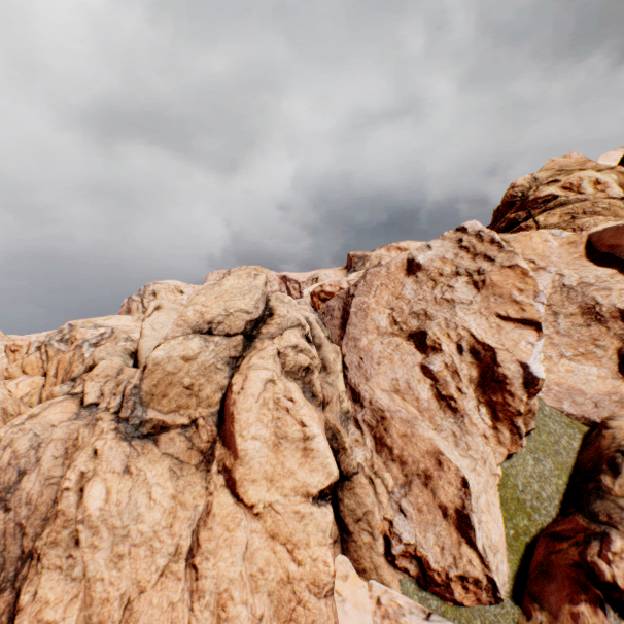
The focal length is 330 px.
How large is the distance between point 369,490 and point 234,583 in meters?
3.15

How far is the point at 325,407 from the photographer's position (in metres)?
8.05

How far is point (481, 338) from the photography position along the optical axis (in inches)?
306

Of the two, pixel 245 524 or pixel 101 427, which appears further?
pixel 101 427

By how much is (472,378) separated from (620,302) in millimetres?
5050

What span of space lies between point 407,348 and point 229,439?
192 inches

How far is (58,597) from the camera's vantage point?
5718mm

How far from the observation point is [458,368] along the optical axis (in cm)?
775

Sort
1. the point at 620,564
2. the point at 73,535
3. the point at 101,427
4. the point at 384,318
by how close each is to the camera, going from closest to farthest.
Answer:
1. the point at 620,564
2. the point at 73,535
3. the point at 101,427
4. the point at 384,318

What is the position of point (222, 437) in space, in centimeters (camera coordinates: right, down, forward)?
(-192, 271, 705)

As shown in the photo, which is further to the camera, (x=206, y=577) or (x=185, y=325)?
(x=185, y=325)

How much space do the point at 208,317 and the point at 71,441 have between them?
417 centimetres

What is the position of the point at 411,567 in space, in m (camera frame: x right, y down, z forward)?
(1.89, 4.89, 6.17)

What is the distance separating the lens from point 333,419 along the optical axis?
7.93 meters

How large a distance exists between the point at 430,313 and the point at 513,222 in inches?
340

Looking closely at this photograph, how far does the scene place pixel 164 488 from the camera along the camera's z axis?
250 inches

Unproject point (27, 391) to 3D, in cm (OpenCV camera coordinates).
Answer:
(-4787, 1356, 5513)

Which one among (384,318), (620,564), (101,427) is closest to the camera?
(620,564)

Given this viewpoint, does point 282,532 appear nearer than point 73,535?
Yes

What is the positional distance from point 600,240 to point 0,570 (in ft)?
56.7

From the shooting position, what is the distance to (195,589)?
17.3 feet

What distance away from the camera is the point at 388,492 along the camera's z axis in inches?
279

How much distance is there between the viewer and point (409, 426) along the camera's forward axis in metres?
7.53
